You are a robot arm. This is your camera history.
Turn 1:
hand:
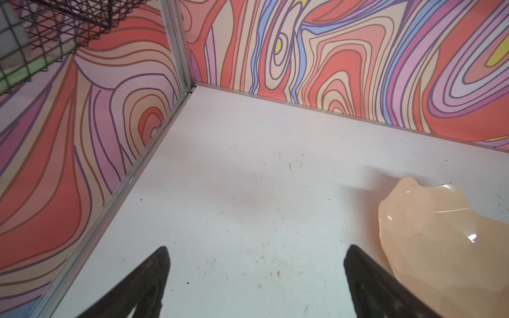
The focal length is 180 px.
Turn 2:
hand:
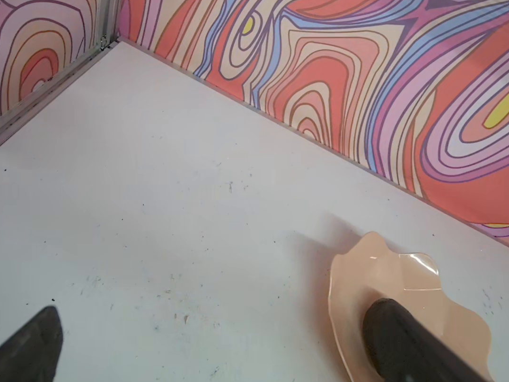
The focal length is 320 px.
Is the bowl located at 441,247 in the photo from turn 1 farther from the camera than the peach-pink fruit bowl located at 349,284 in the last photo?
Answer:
no
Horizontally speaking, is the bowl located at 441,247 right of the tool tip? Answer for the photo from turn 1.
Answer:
yes
